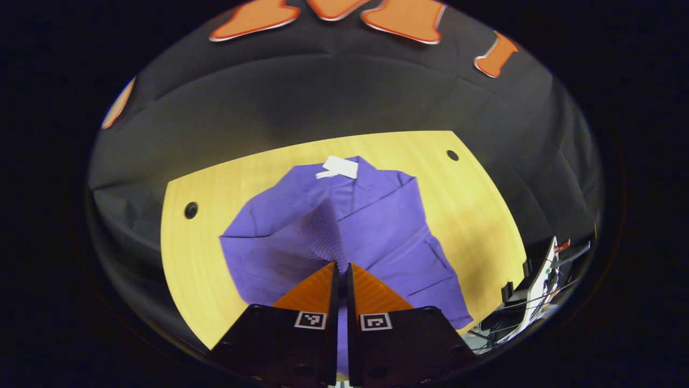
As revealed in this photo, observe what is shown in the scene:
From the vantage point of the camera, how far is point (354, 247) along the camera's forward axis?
355 millimetres

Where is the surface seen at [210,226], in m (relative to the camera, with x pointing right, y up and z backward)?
(-0.362, -0.089, -0.358)

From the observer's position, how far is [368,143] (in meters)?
0.530

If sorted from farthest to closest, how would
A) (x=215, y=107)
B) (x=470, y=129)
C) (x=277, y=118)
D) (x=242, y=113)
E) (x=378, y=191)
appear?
(x=470, y=129), (x=378, y=191), (x=277, y=118), (x=242, y=113), (x=215, y=107)

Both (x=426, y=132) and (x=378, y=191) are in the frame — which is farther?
(x=426, y=132)

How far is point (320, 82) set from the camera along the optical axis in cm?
27.0

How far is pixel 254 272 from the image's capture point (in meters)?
0.308

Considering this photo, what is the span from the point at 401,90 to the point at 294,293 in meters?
0.471

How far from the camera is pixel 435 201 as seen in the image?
44.0 cm

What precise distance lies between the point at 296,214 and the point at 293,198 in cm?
4.8

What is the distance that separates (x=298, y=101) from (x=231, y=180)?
319mm

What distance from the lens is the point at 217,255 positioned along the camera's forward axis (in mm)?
322

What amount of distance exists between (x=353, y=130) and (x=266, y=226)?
0.402m

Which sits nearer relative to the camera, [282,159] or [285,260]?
[285,260]

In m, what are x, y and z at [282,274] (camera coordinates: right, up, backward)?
(-0.124, -0.178, -0.300)

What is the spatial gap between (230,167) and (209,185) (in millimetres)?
96

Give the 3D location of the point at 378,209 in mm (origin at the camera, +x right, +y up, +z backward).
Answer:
(83, -34, -409)

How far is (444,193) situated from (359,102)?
1.241 feet

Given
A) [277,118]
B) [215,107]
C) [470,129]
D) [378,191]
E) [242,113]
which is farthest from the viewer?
[470,129]

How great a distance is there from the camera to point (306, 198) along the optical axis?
0.416 meters

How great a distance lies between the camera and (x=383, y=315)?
6.2 centimetres

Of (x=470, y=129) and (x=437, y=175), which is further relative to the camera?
(x=470, y=129)

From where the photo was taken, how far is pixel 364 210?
405mm
